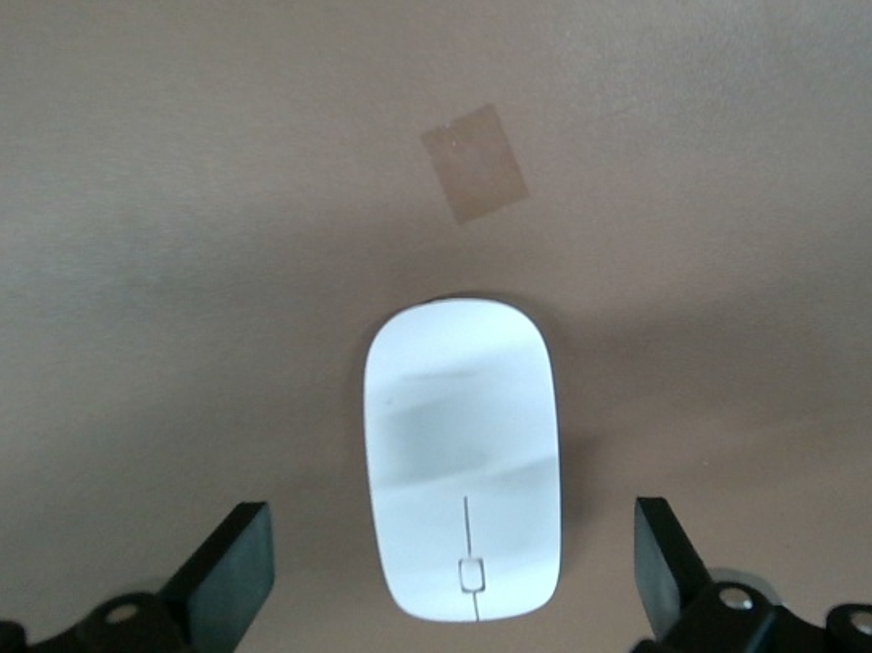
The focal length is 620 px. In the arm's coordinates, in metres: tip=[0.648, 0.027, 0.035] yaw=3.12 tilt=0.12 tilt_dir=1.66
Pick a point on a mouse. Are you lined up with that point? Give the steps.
Mouse: at (460, 398)
Going straight down, the gripper lands at: (460, 464)
Offset right in the image ~ 0.002 m
Offset up in the image ~ 0.021 m
Image right, in the arm's axes = (cos(yaw), sin(yaw)) = (cos(3.12), sin(3.12)) = (-1.000, 0.022)
Image up, in the arm's axes = (-sin(yaw), cos(yaw)) = (-0.022, -1.000)
Move = offset right * image right + offset up * image up = 0.002 * (-1.000, 0.022) + 0.021 * (-0.022, -1.000) = (-0.002, -0.021) m
Target = tip + move = (0.648, 0.027) + (-0.002, -0.021) = (0.646, 0.006) m
Distance to move = sqrt((-0.002)**2 + (-0.021)**2) = 0.021 m
Lined up (within 0.02 m)? 0.021 >= 0.02, so no
